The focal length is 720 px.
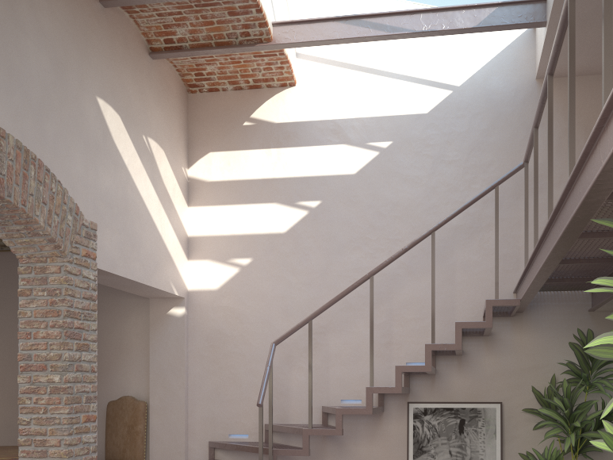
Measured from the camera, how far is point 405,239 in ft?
23.6

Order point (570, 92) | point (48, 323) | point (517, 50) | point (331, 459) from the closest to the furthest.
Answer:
point (570, 92), point (48, 323), point (331, 459), point (517, 50)

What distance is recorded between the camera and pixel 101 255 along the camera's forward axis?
586 centimetres

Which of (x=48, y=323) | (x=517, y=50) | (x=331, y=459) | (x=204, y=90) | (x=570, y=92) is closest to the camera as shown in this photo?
(x=570, y=92)

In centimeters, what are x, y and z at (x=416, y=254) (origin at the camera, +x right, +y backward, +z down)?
(108, -714, 24)

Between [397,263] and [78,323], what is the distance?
10.4 feet

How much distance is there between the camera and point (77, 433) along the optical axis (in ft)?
17.0

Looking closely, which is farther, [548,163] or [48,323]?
[48,323]

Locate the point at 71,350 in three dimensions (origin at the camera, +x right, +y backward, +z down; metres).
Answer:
(-1.71, -5.24, 0.87)

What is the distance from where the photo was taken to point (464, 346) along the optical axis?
6846 mm

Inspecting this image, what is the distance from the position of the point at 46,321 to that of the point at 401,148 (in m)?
3.82

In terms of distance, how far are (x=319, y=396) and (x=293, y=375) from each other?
34 cm

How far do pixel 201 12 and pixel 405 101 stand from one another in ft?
6.93

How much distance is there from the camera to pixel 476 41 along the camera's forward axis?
7475 mm

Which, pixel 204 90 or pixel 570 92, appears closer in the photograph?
pixel 570 92

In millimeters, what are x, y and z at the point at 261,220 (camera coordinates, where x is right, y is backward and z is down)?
(-457, -7564, -84)

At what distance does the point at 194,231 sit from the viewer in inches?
303

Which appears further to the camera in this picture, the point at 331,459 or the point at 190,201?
the point at 190,201

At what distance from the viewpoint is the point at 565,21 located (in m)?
3.95

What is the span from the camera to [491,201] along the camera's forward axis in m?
7.10

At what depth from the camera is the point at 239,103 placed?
788 cm

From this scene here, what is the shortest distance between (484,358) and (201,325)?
2896mm

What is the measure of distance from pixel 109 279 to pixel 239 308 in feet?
5.00
